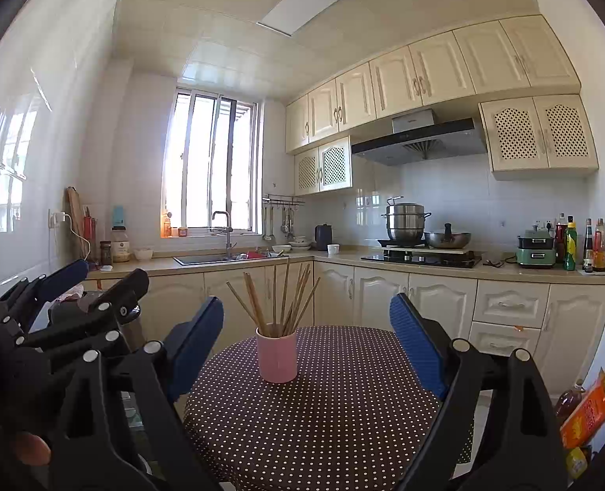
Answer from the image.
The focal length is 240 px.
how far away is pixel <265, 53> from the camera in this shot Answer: About 1.43 m
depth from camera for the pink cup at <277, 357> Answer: About 0.43 m
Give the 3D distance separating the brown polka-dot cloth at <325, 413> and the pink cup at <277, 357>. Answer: About 0.14 m
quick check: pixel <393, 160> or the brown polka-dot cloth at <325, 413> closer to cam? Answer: The brown polka-dot cloth at <325, 413>
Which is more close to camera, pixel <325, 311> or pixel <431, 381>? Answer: Pixel <431, 381>
